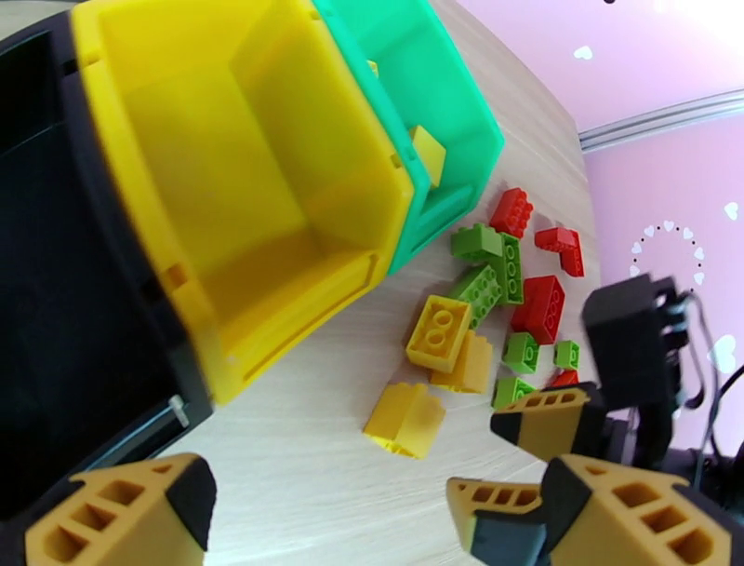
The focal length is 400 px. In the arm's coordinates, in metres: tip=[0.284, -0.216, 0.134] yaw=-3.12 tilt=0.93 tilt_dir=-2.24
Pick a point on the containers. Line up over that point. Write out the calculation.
Containers: at (232, 186)
Where the gripper would land: (219, 417)
Error right in the picture: about -0.002 m
Error up in the picture: about 0.125 m
Picture right, in the arm's axes = (cos(yaw), sin(yaw)) = (cos(-3.12), sin(-3.12)) = (-1.000, -0.022)
Picture up, in the arm's axes = (-sin(yaw), cos(yaw)) = (0.022, -1.000)
Move = error right * picture right + error up * picture up = -0.002 * (-1.000, -0.022) + 0.125 * (0.022, -1.000) = (0.005, -0.125) m
Goal = tip + move = (0.284, -0.216) + (0.005, -0.125) = (0.289, -0.341) m
Length of the move = sqrt(0.005^2 + (-0.125)^2) = 0.125 m
Lined up to begin with (within 0.02 m)? 0.125 >= 0.02, so no
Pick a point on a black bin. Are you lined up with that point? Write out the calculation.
Black bin: at (46, 279)
Where the gripper would land: (219, 417)
Error right in the picture: about -0.099 m
Error up in the picture: about 0.059 m
Picture right, in the arm's axes = (cos(yaw), sin(yaw)) = (cos(-3.12), sin(-3.12)) = (-1.000, -0.022)
Picture up, in the arm's axes = (-sin(yaw), cos(yaw)) = (0.022, -1.000)
Move = error right * picture right + error up * picture up = -0.099 * (-1.000, -0.022) + 0.059 * (0.022, -1.000) = (0.100, -0.057) m
Goal = tip + move = (0.284, -0.216) + (0.100, -0.057) = (0.384, -0.273) m
Length of the move = sqrt(0.100^2 + (-0.057)^2) = 0.115 m
Lined up (within 0.02 m)? 0.115 >= 0.02, so no
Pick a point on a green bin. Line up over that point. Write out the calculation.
Green bin: at (456, 102)
Where the gripper would land: (219, 417)
Error right in the picture: about 0.127 m
Error up in the picture: about 0.213 m
Picture right, in the arm's axes = (cos(yaw), sin(yaw)) = (cos(-3.12), sin(-3.12)) = (-1.000, -0.022)
Picture up, in the arm's axes = (-sin(yaw), cos(yaw)) = (0.022, -1.000)
Move = error right * picture right + error up * picture up = 0.127 * (-1.000, -0.022) + 0.213 * (0.022, -1.000) = (-0.122, -0.216) m
Goal = tip + move = (0.284, -0.216) + (-0.122, -0.216) = (0.162, -0.432) m
Length of the move = sqrt((-0.122)^2 + (-0.216)^2) = 0.248 m
Lined up to begin with (within 0.02 m)? 0.248 >= 0.02, so no
